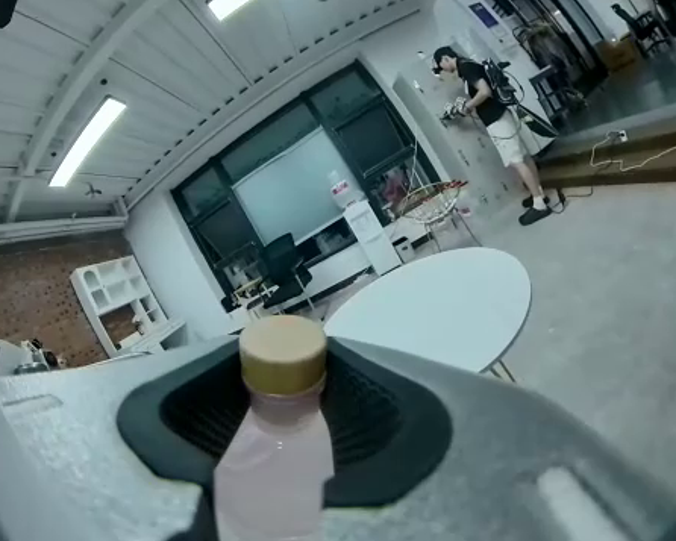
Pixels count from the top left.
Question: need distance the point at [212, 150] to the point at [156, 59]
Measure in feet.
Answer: 5.5

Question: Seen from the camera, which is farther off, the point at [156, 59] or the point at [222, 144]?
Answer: point at [222, 144]

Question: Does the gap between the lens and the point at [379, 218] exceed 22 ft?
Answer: no

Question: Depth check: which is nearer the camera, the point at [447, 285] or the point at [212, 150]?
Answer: point at [447, 285]

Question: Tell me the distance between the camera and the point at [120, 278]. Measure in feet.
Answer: 7.8

